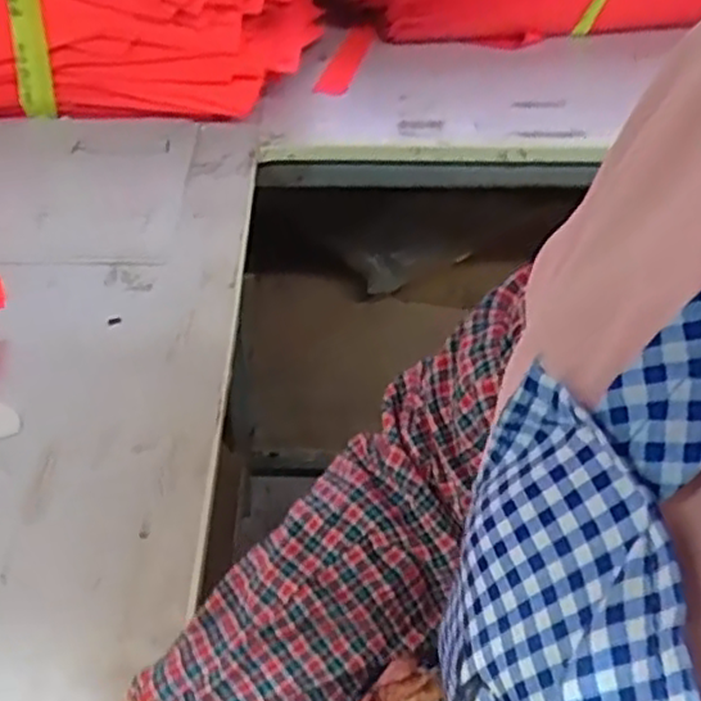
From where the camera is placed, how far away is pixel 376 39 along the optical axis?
1.24 meters

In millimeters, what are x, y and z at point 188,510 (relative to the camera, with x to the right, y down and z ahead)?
(-120, 119, 546)

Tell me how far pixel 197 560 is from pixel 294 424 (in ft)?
3.31

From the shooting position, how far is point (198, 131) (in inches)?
40.24

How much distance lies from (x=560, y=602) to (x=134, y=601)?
0.36 metres

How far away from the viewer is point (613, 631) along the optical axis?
0.18 meters

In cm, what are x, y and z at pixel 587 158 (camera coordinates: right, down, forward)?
(28.3, -22.8, 103.1)

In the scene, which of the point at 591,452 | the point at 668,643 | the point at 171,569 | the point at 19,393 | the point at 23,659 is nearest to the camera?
the point at 668,643

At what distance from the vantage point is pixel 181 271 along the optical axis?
78.8 cm

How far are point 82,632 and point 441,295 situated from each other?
124.9cm

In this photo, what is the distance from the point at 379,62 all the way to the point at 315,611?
101.9 centimetres

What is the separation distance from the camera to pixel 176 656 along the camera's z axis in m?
0.34

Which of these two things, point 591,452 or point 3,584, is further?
point 3,584

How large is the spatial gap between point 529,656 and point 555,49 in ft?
3.89

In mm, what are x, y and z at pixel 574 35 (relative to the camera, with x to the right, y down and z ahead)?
(323, -459, 1275)

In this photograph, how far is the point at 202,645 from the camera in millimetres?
341

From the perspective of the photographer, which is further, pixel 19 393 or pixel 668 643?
pixel 19 393

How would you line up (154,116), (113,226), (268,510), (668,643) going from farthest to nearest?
(268,510) > (154,116) > (113,226) > (668,643)

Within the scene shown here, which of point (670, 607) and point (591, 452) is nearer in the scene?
point (670, 607)

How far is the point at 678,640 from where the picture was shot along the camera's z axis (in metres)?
0.17

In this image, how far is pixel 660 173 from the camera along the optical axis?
0.760ft

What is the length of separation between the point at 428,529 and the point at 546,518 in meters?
0.15

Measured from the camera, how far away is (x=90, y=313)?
2.336ft
